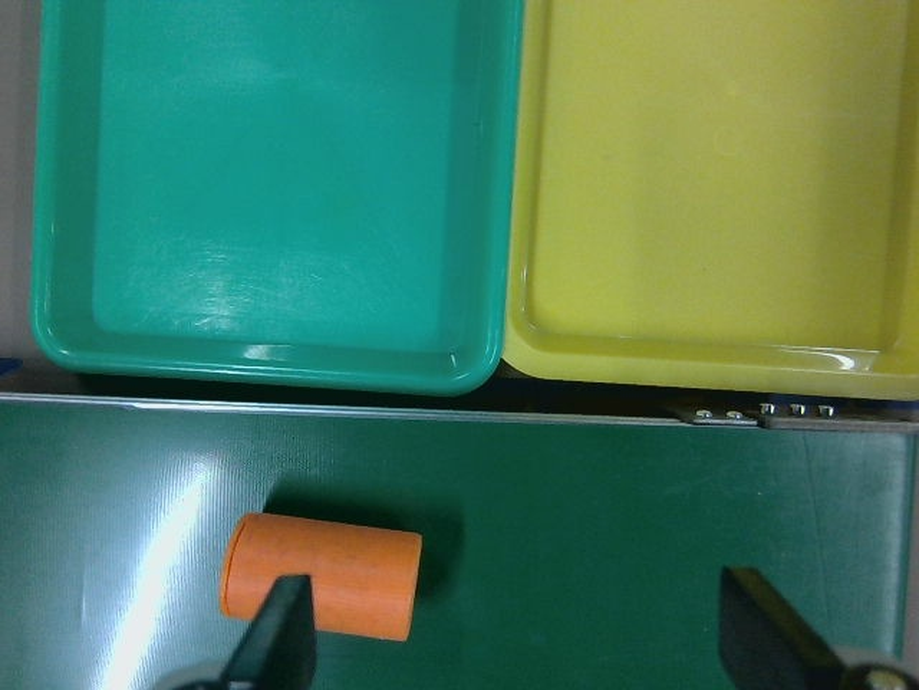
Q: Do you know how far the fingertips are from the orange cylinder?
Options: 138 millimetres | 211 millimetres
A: 138 millimetres
